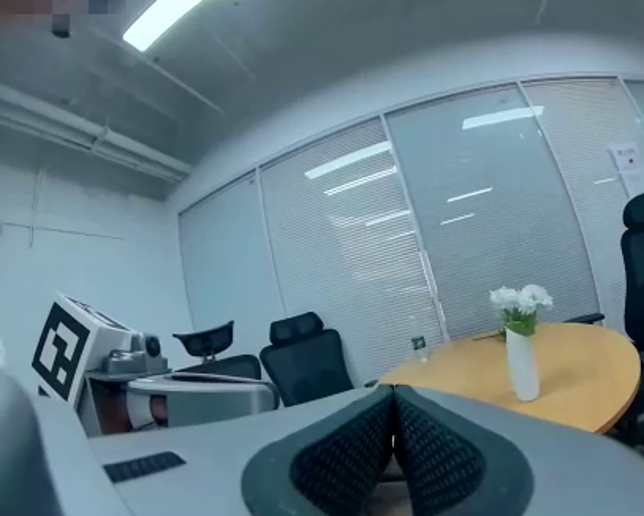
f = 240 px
Q1. Depth to pixel (x=499, y=227), please. Tell me briefly.
A1. Maybe 1.22 m.

Q2. Compare the depth of pixel (x=227, y=170) and pixel (x=519, y=125). Which is farther? Tell me briefly.
A2. Pixel (x=227, y=170), I'd say.

Q3. What's the z-distance of pixel (x=322, y=244) from the camera? Tell me briefly.
A3. 1.71 m or so.

Q4. How far away does pixel (x=352, y=257) sit from the point where this was shot? Tell me briefly.
A4. Pixel (x=352, y=257) sits about 1.61 m away.

Q5. Which one is more distant from the lens: pixel (x=296, y=252) or pixel (x=481, y=349)? Tell me briefly.
A5. My answer is pixel (x=296, y=252).

